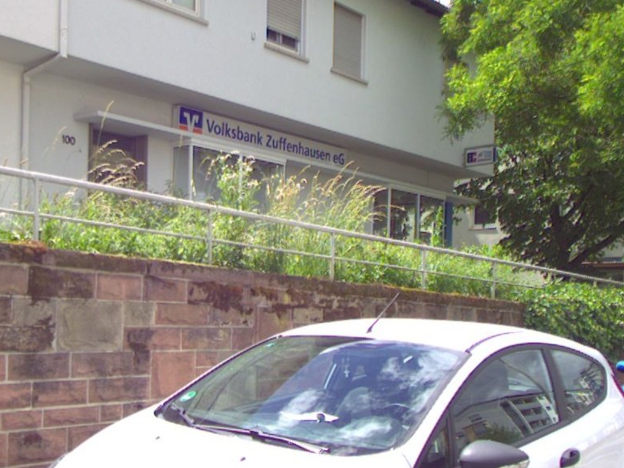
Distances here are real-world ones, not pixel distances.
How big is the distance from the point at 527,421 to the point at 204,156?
1020 centimetres

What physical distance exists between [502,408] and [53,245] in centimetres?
287

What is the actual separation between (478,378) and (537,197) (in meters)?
22.3

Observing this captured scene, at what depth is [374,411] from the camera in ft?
15.7

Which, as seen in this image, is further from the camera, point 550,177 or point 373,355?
point 550,177

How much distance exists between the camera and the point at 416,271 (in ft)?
29.5

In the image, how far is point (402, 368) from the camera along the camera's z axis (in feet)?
15.7

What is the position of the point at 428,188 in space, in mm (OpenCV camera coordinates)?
(2581, -962, 19649)

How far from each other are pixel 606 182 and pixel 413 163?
6404 millimetres

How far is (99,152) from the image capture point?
12649mm

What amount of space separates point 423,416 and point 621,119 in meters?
10.1

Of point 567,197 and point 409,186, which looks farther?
point 567,197

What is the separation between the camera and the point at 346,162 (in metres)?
17.5

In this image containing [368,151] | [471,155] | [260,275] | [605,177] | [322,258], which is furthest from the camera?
[605,177]

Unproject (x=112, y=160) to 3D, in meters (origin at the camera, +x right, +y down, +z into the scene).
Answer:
(-3.23, -1.17, 12.86)

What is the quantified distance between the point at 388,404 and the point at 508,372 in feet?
2.55

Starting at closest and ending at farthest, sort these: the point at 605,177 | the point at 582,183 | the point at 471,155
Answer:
the point at 471,155 < the point at 582,183 < the point at 605,177

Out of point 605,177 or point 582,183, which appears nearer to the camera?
point 582,183

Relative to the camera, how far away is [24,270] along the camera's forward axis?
4431mm

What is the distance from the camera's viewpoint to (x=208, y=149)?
46.6 ft

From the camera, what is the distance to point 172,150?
13654mm

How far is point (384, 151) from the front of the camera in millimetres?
18656

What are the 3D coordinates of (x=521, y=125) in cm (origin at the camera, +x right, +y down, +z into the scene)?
(438, -220, 1894)
